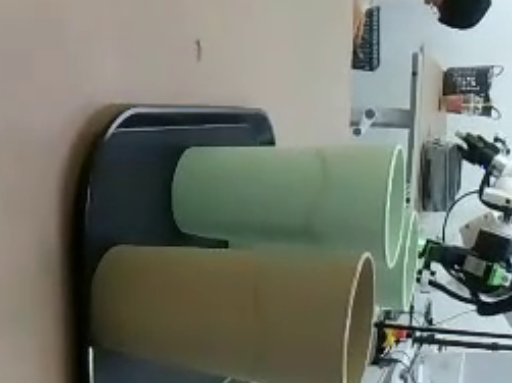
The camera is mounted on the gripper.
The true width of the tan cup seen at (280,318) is 7.0 centimetres.
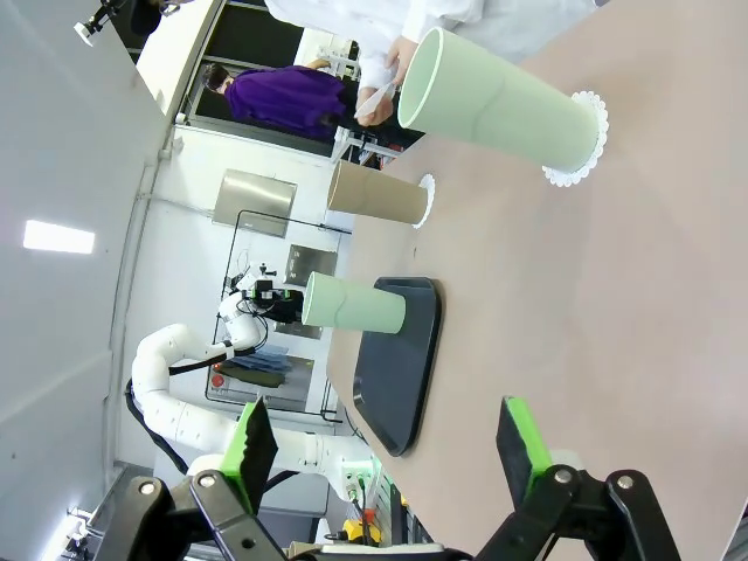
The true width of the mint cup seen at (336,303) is 7.2 centimetres.
